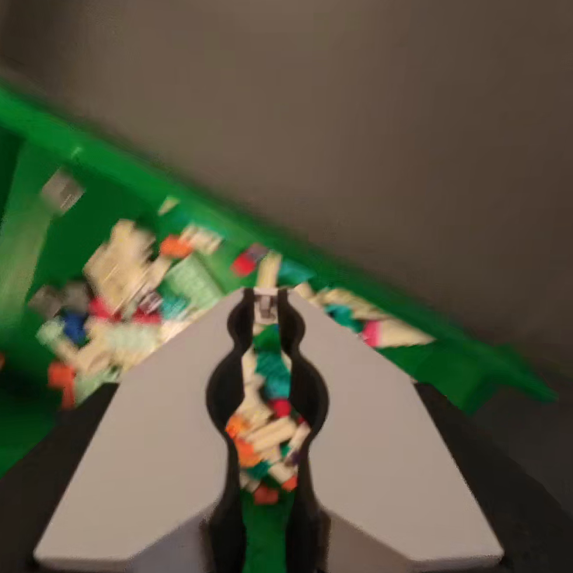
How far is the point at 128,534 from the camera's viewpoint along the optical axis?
62mm

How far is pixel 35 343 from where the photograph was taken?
0.29m

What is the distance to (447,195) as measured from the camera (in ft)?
0.87

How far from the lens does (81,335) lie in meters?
0.28

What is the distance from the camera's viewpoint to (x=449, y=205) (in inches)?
10.56

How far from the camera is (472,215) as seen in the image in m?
0.27
